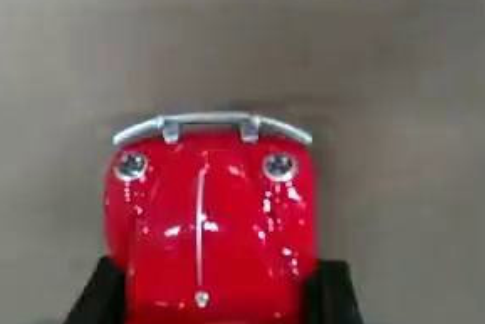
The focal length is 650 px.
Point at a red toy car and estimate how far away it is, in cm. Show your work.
Position in the image: (208, 188)
Edges: (126, 292), (301, 292)
Size in the image = 301 - 126 = 175 px
Actual size: about 3.5 cm
Depth = focal length * actual size / size in the image = 650 * 3.5 / 175 = 13.0 cm
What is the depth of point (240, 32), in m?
0.163
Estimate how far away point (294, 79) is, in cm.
16.5
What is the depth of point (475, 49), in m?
0.162
